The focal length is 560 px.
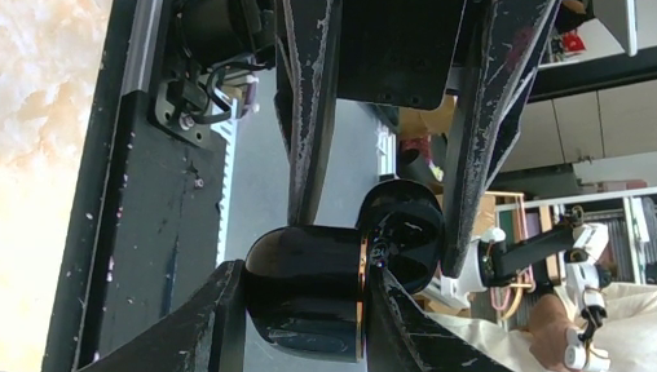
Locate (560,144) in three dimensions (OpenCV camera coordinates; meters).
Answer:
(1.886, -0.339, 4.655)

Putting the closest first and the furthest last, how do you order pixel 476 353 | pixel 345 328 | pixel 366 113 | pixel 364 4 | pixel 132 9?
pixel 476 353 < pixel 345 328 < pixel 364 4 < pixel 132 9 < pixel 366 113

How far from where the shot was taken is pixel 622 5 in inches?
37.22

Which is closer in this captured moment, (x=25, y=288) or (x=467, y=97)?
(x=467, y=97)

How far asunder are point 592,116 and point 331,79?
478.5 centimetres

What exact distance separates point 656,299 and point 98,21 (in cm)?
121.4

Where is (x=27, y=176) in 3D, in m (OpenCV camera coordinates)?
(-0.187, -0.006, 0.338)

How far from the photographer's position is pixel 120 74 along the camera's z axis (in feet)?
1.412

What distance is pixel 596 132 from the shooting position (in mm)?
4515

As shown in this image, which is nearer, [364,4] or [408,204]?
[408,204]

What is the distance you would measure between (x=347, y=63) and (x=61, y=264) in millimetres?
259

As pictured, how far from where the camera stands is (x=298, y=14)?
153 mm

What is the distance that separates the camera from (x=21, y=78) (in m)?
0.345

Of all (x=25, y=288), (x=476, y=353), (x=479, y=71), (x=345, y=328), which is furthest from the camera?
(x=25, y=288)

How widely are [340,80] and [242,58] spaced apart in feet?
0.943

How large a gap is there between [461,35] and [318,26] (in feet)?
0.193

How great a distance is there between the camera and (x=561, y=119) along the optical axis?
14.876ft

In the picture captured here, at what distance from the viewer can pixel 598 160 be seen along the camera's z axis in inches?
182.86

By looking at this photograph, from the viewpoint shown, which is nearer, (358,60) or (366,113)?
(358,60)

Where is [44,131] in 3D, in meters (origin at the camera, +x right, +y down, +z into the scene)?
(-0.185, -0.036, 0.355)

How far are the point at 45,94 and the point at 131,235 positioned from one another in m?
0.115

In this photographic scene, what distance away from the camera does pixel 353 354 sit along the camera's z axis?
0.427 feet

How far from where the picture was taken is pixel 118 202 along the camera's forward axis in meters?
0.403
